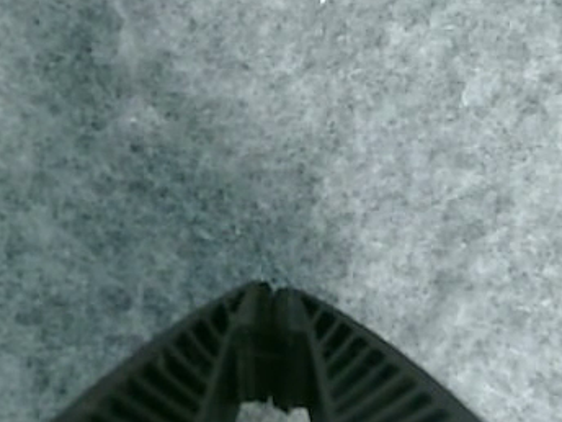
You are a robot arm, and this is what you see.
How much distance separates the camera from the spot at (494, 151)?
13.7 centimeters
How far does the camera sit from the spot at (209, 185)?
14.0 centimeters
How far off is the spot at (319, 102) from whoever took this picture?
13.9 centimeters
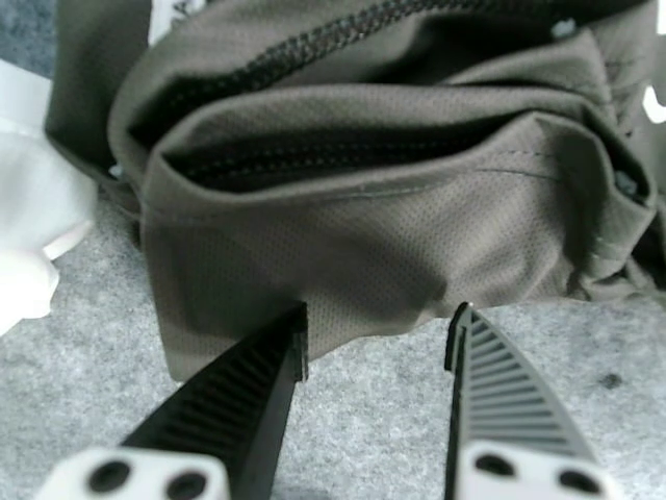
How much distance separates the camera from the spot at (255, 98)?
9.9 centimeters
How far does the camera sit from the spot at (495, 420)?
8.6 centimeters
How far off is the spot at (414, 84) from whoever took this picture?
10.7 centimeters
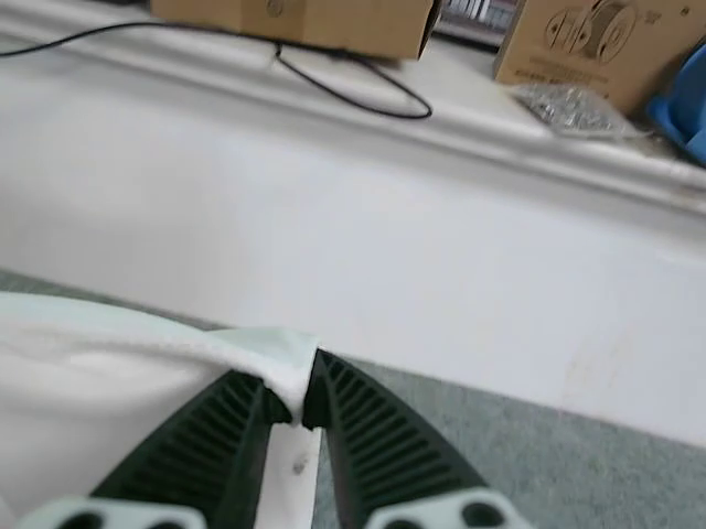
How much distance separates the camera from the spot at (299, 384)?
11.8 centimeters
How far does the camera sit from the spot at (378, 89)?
34.6 centimeters
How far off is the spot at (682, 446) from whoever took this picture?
50.1 centimeters
